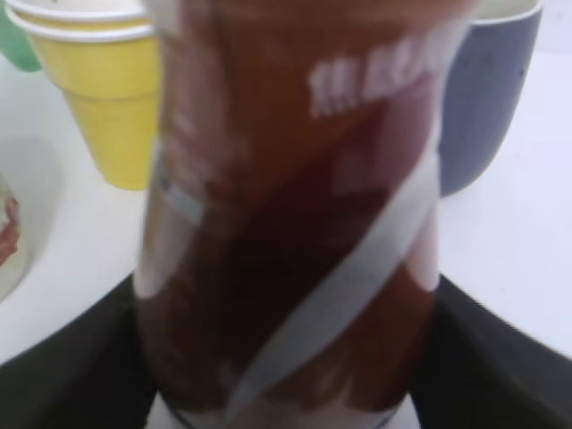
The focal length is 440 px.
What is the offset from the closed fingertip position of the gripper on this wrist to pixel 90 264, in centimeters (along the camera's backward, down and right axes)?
(-4.5, -0.1, -7.3)

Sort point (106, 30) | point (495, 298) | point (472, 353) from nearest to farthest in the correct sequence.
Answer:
1. point (472, 353)
2. point (106, 30)
3. point (495, 298)

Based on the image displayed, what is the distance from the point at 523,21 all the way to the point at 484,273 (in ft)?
0.295

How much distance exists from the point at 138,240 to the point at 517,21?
156 millimetres

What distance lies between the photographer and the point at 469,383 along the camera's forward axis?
3.00 inches

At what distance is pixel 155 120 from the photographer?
0.168 metres

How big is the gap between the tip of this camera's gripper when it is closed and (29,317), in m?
0.092

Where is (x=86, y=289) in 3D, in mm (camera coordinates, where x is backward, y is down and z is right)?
(-159, 33, -72)

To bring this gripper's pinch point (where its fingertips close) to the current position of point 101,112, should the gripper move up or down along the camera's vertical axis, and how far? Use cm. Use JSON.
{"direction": "up", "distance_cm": 5.7}

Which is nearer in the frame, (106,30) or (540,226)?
(106,30)

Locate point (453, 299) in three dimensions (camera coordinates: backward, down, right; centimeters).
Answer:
(-9.3, 2.1, 3.5)

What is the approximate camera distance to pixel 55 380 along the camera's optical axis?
2.64 inches

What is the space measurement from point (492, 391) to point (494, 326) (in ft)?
0.057

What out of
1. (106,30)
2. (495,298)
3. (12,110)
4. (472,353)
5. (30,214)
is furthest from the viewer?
(12,110)

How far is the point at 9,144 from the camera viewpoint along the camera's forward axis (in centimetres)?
21.5

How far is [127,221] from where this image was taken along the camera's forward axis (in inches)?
7.15

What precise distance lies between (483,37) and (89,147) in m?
0.155

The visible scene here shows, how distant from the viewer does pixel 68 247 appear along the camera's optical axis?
0.563ft

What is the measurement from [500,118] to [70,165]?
0.610 ft

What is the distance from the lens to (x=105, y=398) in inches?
3.07

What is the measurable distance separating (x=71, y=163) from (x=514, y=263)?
0.646ft

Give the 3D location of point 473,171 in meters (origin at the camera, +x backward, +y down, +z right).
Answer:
(-0.185, -0.011, 0.078)

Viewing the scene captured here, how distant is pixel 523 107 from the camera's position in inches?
9.83

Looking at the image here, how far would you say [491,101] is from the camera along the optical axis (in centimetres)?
15.8

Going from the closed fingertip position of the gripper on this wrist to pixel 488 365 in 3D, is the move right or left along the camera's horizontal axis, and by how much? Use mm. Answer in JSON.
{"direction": "right", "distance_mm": 33}

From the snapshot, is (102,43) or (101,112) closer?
(102,43)

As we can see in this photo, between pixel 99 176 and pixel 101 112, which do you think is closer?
pixel 101 112
